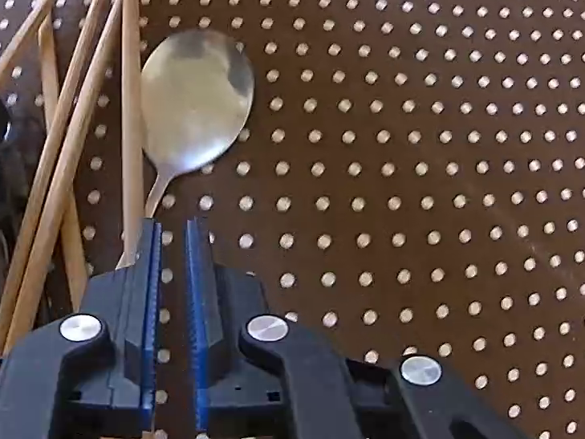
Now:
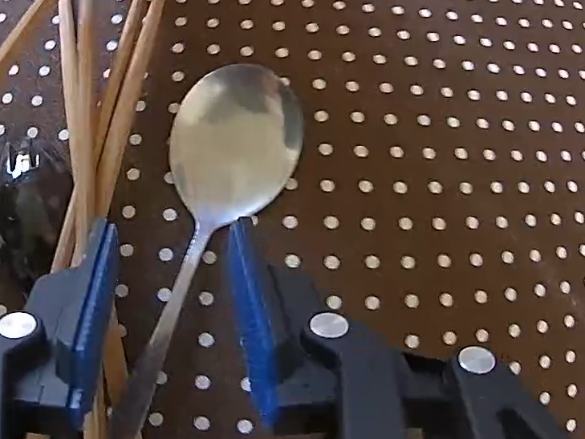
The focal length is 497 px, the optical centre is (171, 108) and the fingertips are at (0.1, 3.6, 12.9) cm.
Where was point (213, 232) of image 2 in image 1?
[172, 180]
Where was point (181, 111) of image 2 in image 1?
[143, 72]
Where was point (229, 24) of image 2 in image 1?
[189, 0]
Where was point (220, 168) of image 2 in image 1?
[176, 120]
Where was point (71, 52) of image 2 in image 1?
[46, 29]
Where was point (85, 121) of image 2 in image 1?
[57, 86]
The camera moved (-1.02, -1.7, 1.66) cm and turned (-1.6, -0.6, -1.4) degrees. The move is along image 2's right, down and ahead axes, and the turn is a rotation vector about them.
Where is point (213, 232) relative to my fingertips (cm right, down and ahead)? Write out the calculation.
Match in image 1: (172, 180)
Lens distortion: small
Corrected for the turn = (172, 180) rotated by (1.6, 0.6, 1.4) degrees = (176, 166)
Disparity in y = 166 - 232 = -66 px
Pixels from centre = 166 - 108 = 58 px
Depth = (focal length · move down - pixels from centre · move ahead) / disparity = (497 · (-1.7) - 58 · 1.66) / (-66) = (-844.9 - 96.28) / (-66) = -941.18 / (-66) = 14.3 cm
Right of the camera = (x - centre x) · depth / focal length = (213 - 171) · 14.3 / 497 = 1.2 cm
Down from the camera = (y - centre y) · depth / focal length = (232 - 108) · 14.3 / 497 = 3.6 cm
Offset = (right, down, depth) - fingertips = (1.2, 3.6, 14.3) - (0.1, 3.6, 12.9) = (1.1, 0.0, 1.4) cm
Between the fingers? maybe
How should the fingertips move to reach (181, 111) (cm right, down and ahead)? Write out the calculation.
Match in image 1: (143, 72)
Lens distortion: small
Corrected for the turn = (143, 72) rotated by (1.6, 0.6, 1.4) degrees = (149, 57)
Disparity in y = 57 - 111 = -54 px
Pixels from centre = 57 - 108 = -51 px
Depth = (focal length · move down - pixels from centre · move ahead) / disparity = (497 · (-1.7) - (-51) · 1.66) / (-54) = (-844.9 - (-84.66)) / (-54) = -760.24 / (-54) = 14.1 cm
Right of the camera = (x - centre x) · depth / focal length = (181 - 171) · 14.1 / 497 = 0.3 cm
Down from the camera = (y - centre y) · depth / focal length = (111 - 108) · 14.1 / 497 = 0.1 cm
Offset = (right, down, depth) - fingertips = (0.3, 0.1, 14.1) - (0.1, 3.6, 12.9) = (0.2, -3.5, 1.2) cm
Between the fingers? no
